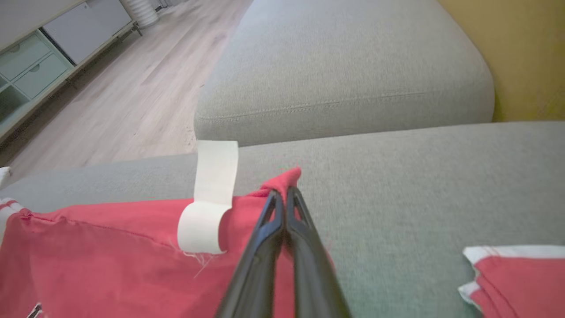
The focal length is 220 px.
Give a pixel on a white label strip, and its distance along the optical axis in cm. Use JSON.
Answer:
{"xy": [211, 194], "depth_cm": 11.2}

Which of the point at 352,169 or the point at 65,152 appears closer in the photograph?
the point at 352,169

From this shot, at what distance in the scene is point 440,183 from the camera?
0.190 meters

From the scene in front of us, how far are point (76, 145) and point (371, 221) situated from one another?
1.654 m

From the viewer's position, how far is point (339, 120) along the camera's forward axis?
35.9cm

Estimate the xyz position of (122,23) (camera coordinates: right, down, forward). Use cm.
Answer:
(-161.6, -154.1, 209.6)

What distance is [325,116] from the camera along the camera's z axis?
1.185ft

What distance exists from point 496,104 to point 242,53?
492mm

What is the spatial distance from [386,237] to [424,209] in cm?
4.3

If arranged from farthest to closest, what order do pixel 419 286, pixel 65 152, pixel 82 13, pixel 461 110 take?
pixel 82 13 → pixel 65 152 → pixel 461 110 → pixel 419 286

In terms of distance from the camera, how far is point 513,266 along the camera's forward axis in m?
0.123

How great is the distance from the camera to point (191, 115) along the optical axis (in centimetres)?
108.0

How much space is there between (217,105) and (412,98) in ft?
1.104

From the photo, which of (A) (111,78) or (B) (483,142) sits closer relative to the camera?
(B) (483,142)

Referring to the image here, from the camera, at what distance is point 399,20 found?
408mm

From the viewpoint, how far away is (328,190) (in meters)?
0.212

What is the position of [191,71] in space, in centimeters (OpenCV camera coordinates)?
(-59.1, -68.2, 139.7)

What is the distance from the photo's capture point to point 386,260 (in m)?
0.158
